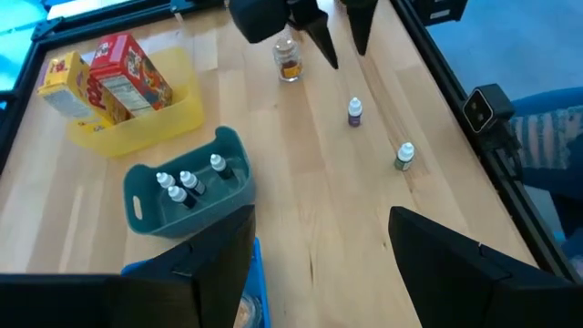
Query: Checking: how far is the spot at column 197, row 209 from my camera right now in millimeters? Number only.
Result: 395
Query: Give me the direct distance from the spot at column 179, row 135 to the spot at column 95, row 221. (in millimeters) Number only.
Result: 171
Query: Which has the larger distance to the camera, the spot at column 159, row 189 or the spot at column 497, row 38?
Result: spot at column 497, row 38
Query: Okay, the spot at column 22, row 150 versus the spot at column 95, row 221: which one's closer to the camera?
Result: spot at column 95, row 221
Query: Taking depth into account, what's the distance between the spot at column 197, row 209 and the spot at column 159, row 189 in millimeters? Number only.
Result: 62
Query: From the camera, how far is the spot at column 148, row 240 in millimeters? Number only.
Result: 388
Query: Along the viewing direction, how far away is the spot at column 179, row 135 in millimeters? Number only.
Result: 464
